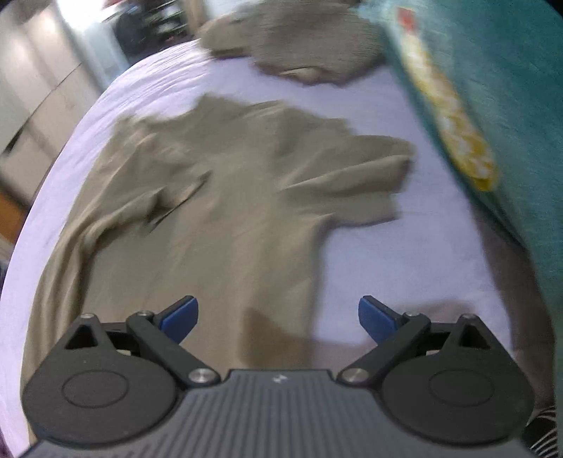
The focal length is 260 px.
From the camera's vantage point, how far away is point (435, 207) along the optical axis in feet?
0.776

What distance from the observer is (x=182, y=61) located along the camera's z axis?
1.646 ft

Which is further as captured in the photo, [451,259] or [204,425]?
[451,259]

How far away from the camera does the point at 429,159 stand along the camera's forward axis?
266mm

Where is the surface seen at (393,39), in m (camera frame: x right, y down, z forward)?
(0.187, -0.318, 0.310)

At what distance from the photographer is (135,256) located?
0.843ft

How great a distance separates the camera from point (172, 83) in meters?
0.449

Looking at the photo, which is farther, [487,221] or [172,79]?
[172,79]

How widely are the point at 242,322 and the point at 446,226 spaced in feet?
0.708

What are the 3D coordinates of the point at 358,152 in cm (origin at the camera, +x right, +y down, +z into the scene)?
(8.7, -8.9, 26.9)

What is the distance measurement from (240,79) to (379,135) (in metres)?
0.272

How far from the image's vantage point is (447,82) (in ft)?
0.610

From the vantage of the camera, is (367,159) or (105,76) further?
(105,76)

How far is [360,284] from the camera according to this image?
0.216m

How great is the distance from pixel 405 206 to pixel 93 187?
1.328 ft

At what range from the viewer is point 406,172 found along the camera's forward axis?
0.263 meters

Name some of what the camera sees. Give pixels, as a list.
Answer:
- teal patterned blanket (493, 105)

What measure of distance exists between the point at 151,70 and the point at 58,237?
0.482 meters
